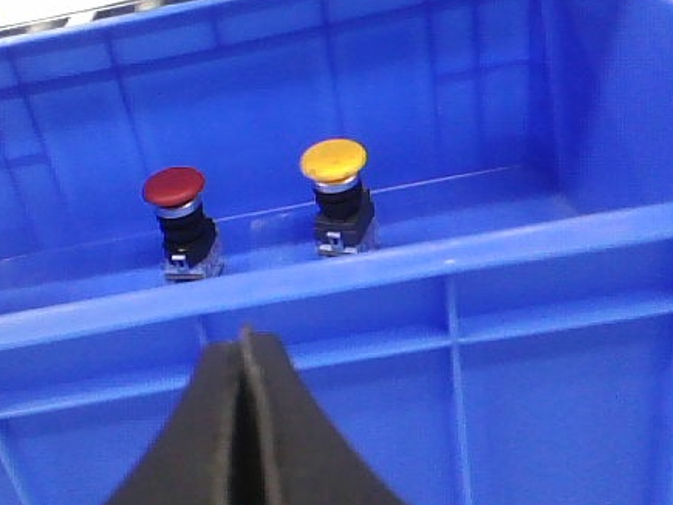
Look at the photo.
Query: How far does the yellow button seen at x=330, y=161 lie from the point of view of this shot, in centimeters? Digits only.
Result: 44.3
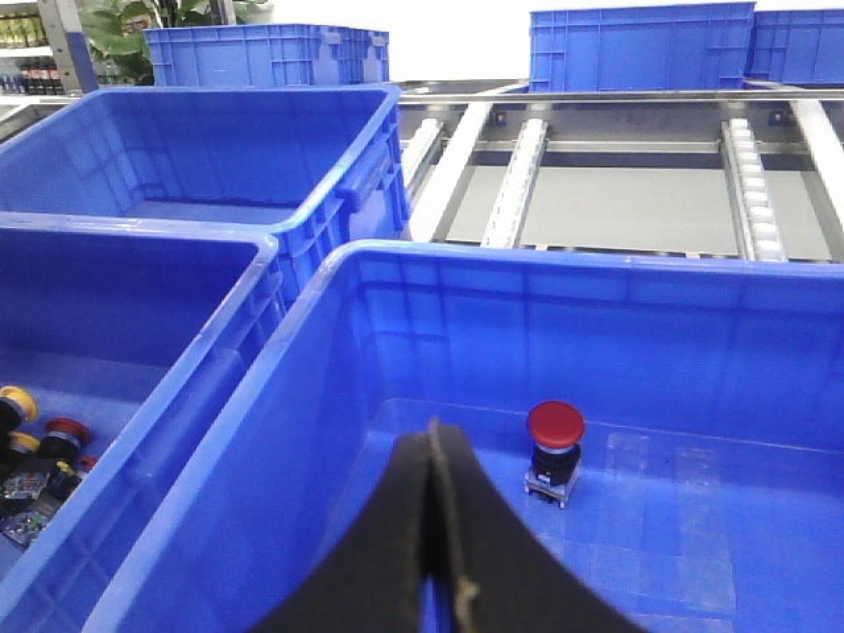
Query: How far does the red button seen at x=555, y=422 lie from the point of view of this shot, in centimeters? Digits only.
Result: 44.4
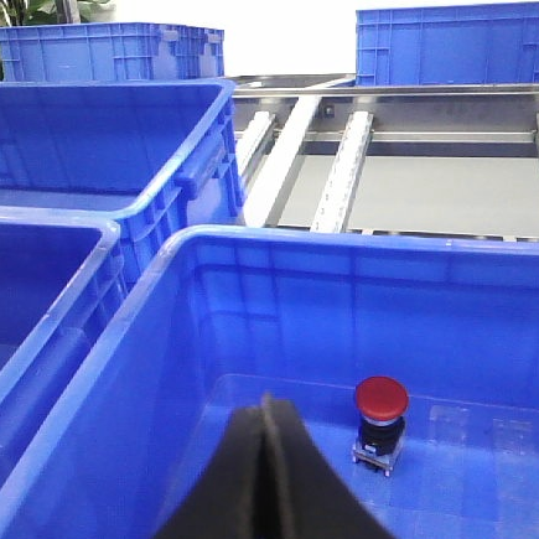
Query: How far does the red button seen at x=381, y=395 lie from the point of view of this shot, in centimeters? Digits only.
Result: 44.6
